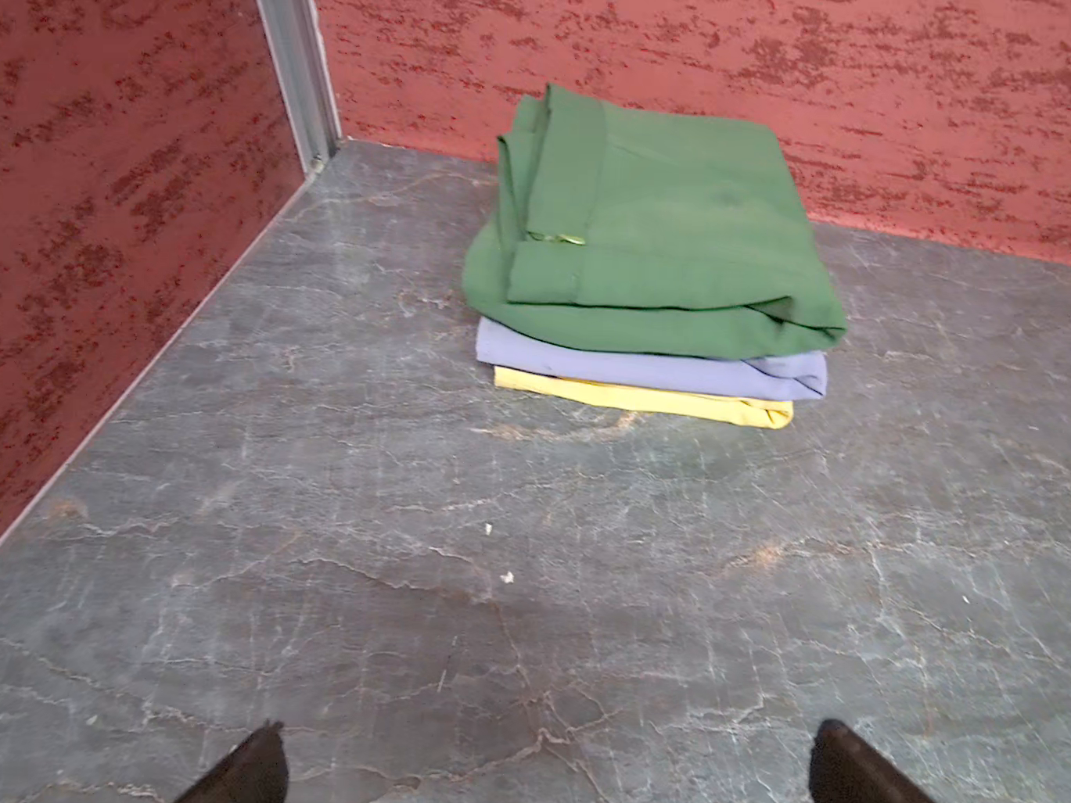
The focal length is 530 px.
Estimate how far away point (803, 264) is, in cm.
28.7
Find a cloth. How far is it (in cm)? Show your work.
Position in the image: (645, 245)
Edge pixels: (496, 204), (822, 265)
Size in the image = sqrt((822 - 496)^2 + (265 - 204)^2) = 332 px
Real size: about 19.0 cm
Depth = focal length * real size / size in the image = 530 * 19.0 / 332 = 30.3 cm
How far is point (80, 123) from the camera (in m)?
0.322
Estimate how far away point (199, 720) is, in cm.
23.1
